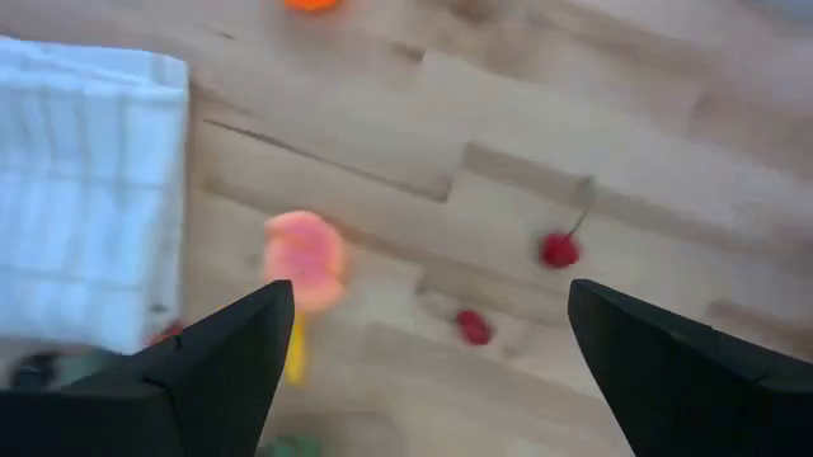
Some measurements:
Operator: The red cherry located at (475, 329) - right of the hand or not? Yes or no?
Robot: yes
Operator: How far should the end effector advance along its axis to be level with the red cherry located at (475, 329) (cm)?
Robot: 12.4 cm
